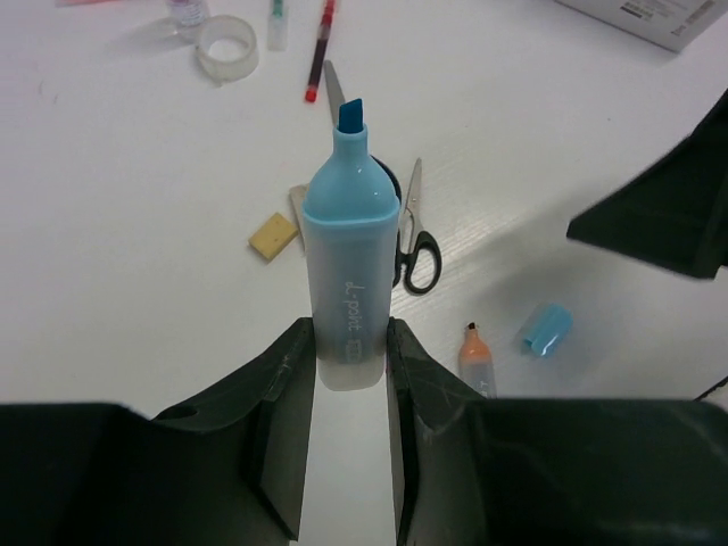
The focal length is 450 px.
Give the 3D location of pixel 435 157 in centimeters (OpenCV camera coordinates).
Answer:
(5.8, -10.2, 37.6)

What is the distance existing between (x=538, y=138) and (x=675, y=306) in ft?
0.600

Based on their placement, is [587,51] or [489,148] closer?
[489,148]

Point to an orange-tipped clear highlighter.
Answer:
[478,358]

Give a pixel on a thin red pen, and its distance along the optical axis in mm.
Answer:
[321, 51], 381 mm

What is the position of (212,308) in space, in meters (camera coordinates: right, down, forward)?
(-0.115, 0.022, 0.330)

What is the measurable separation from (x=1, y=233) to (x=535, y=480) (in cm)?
41.3

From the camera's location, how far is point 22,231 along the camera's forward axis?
32.8 centimetres

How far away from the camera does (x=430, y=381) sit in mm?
90

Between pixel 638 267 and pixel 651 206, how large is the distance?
0.185 meters

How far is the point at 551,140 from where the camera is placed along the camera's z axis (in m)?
0.391

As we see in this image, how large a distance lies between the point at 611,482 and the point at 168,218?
0.360 m

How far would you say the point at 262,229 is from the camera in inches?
13.19

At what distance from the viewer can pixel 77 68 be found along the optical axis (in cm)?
36.2

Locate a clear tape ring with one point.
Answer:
(228, 46)

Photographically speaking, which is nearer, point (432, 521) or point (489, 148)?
point (432, 521)

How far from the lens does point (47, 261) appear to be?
32.5 centimetres

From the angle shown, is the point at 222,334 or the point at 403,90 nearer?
the point at 222,334

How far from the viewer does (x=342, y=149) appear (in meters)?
0.094

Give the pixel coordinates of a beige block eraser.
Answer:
(273,237)

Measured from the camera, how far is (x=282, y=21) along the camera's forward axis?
1.274ft
